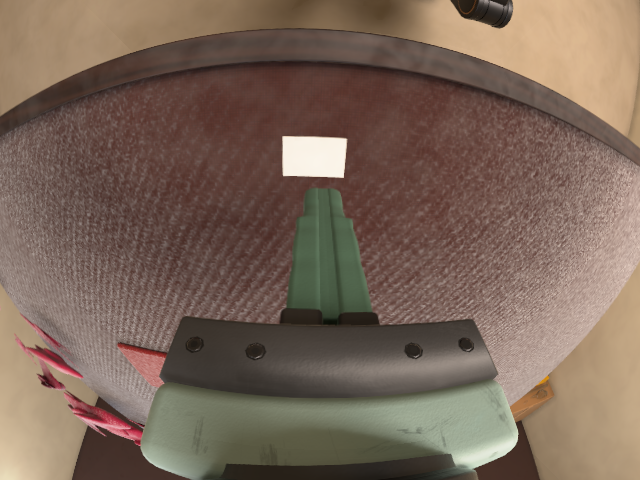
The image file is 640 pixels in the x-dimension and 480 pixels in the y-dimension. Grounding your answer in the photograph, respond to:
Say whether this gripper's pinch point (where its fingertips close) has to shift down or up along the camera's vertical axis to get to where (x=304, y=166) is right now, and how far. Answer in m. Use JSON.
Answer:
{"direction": "up", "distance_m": 0.046}

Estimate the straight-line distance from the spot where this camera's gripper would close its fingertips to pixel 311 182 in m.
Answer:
0.10

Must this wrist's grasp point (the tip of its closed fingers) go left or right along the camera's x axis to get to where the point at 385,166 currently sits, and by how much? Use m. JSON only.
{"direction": "right", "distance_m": 0.064}

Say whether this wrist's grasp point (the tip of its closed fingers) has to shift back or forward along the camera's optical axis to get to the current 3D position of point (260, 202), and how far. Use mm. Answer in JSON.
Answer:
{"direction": "forward", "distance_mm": 107}

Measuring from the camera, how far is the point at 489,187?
0.26m

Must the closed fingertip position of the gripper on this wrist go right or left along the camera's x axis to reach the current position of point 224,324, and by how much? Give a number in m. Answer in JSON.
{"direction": "left", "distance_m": 0.025}

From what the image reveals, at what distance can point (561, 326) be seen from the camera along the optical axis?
47.3 centimetres

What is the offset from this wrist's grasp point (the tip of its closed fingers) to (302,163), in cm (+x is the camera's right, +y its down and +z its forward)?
(-1.8, -4.9, 8.3)

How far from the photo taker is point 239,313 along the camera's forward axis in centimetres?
37.3

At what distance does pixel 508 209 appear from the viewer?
281 mm

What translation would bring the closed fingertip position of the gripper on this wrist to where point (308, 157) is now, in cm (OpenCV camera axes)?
(-1.2, -5.4, 8.0)

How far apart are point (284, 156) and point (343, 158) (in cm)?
5.7

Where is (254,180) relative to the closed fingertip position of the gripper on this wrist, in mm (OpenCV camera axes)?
(-67, -35, 93)

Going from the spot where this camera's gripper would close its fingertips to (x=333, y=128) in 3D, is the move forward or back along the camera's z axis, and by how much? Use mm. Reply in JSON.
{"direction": "forward", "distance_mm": 65}

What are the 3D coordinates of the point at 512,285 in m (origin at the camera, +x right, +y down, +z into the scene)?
(0.322, 0.076, 0.361)

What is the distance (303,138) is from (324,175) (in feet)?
0.14

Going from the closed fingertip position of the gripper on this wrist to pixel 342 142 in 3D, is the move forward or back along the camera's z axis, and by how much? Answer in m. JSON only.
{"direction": "forward", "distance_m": 0.072}

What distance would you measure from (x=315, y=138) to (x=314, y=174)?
1.43 inches

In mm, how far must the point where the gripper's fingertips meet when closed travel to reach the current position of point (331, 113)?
107

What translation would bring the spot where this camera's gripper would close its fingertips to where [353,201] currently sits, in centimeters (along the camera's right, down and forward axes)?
(3.4, -1.5, 10.9)
